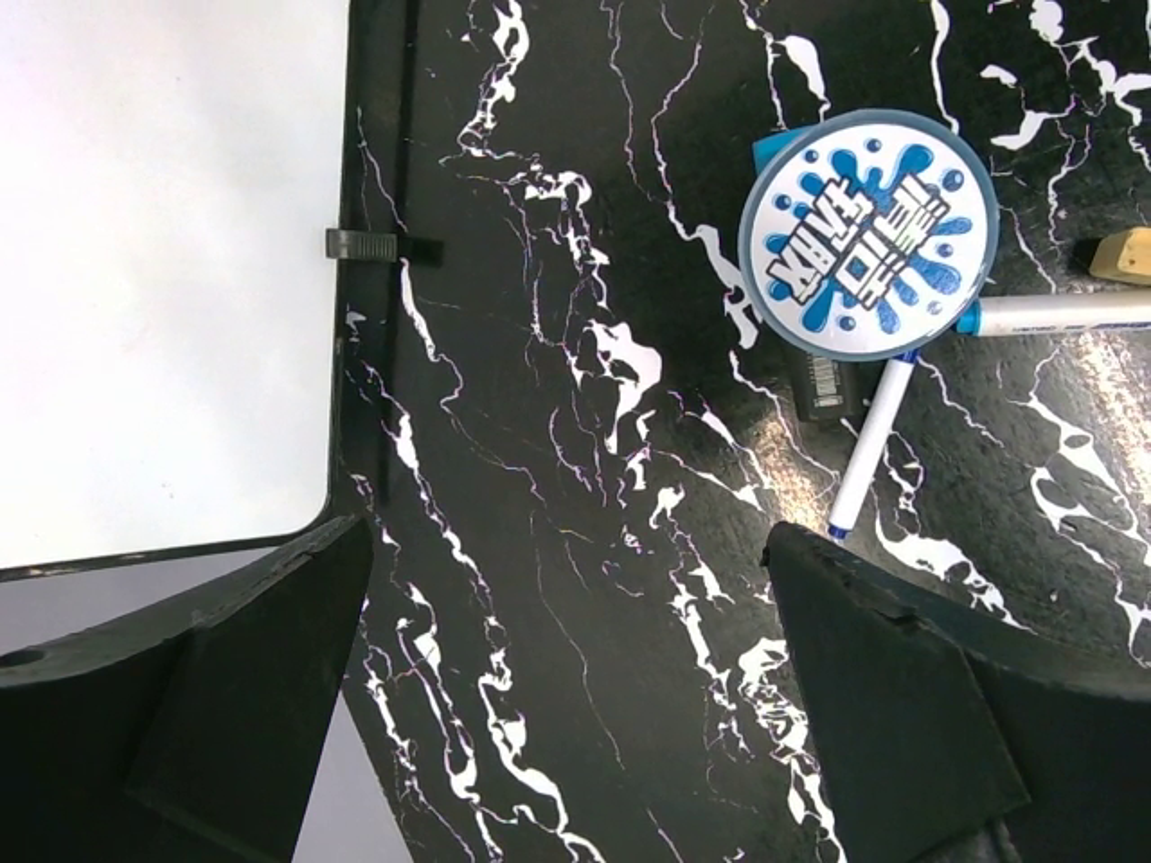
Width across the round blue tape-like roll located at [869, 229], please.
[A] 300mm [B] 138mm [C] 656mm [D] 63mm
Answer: [D] 63mm
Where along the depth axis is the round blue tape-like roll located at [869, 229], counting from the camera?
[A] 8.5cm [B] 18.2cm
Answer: [B] 18.2cm
